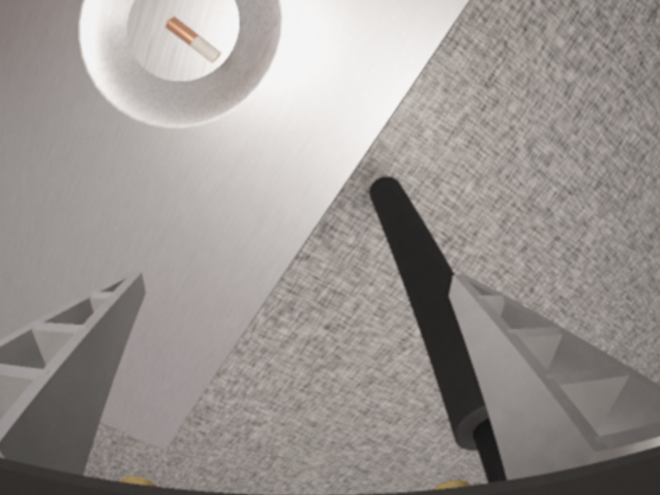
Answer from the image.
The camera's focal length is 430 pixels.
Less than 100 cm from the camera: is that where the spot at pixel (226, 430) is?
No
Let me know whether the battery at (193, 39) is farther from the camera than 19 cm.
Yes
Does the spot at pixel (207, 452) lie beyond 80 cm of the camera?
Yes
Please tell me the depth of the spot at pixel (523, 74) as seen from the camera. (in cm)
Its depth is about 101.2 cm.
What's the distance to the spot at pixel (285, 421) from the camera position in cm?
About 153.4 cm from the camera.
